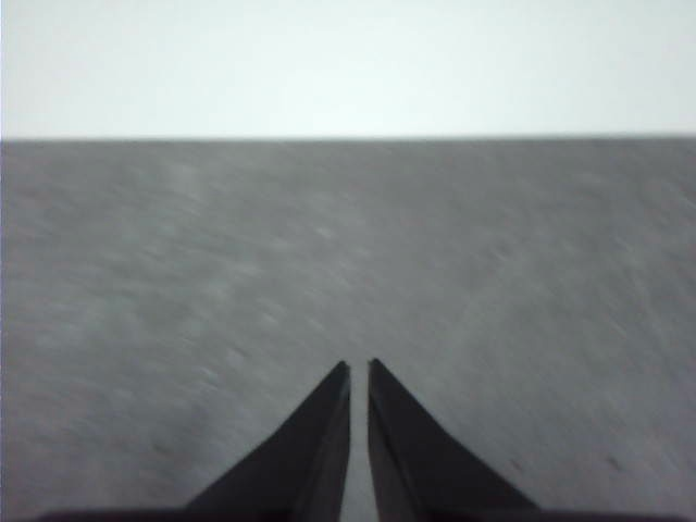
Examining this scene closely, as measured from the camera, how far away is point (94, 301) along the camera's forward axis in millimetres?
392

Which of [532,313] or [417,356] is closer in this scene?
[417,356]

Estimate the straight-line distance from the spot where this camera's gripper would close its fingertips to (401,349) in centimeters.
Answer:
22.3

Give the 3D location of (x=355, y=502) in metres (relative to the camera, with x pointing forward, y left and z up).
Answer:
(0.249, 0.001, -0.123)

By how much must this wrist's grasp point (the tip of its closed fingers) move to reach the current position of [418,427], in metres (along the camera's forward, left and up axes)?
(-0.036, -0.010, 0.000)

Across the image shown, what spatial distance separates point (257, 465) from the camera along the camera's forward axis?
77mm

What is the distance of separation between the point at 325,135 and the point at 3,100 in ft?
1.500

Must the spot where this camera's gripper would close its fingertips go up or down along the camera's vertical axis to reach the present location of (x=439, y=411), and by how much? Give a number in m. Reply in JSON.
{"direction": "down", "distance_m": 0.062}

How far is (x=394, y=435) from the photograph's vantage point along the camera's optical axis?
3.36 inches

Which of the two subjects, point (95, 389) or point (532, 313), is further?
point (532, 313)

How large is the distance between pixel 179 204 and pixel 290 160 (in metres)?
0.164

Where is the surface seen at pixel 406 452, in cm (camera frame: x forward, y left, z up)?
(7.9, -0.8, -3.1)

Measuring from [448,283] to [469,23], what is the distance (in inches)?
14.93

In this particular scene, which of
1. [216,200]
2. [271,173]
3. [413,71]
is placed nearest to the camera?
[216,200]

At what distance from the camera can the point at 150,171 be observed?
2.011ft

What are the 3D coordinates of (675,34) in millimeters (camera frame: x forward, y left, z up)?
(605, -395, 279)

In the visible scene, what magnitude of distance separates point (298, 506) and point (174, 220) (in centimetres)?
48.1

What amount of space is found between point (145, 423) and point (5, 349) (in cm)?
13.8

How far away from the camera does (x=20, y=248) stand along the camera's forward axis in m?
0.463

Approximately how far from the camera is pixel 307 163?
627mm

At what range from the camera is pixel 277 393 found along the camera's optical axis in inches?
12.24

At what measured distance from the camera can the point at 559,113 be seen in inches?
26.26

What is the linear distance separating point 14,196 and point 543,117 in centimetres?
66.2

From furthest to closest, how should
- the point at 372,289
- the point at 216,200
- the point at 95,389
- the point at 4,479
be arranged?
the point at 216,200
the point at 372,289
the point at 95,389
the point at 4,479

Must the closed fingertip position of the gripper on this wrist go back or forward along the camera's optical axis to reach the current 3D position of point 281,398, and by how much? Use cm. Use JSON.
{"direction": "forward", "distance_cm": 18.4}

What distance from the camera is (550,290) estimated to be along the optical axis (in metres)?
0.397

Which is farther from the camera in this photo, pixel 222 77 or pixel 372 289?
pixel 222 77
